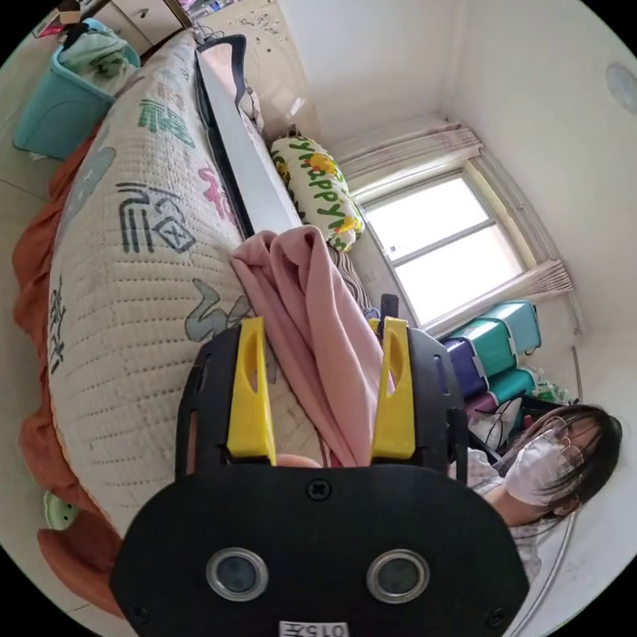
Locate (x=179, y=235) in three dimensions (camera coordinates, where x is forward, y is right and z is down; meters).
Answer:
(0.178, -0.128, -0.075)

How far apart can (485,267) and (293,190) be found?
2.339 meters

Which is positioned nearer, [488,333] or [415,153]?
[488,333]

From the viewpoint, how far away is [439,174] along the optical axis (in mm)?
2385

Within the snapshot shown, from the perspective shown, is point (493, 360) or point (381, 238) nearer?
point (493, 360)

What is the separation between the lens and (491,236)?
2233 mm

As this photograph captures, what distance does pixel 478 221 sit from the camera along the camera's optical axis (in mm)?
2282

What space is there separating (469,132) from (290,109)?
92.66 inches

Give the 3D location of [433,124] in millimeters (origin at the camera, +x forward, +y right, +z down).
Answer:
(2112, 1534, -2594)

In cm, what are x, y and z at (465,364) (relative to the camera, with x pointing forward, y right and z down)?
(148.3, 110.5, 35.4)

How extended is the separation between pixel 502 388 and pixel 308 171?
241.6 cm

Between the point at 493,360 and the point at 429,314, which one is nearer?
the point at 493,360

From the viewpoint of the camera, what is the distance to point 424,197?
2.473 metres

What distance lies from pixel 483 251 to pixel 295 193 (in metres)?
2.283

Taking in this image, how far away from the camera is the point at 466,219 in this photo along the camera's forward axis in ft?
7.624

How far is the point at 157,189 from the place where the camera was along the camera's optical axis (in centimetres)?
16.8

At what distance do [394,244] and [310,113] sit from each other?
1.818 meters

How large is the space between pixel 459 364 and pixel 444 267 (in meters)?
1.370

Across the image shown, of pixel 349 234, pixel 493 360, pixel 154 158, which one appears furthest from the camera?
pixel 349 234

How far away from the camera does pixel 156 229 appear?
0.156 meters

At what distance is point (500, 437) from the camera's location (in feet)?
3.499

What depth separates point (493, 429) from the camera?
110.8cm

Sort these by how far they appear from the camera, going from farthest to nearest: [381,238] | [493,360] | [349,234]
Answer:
[381,238]
[349,234]
[493,360]
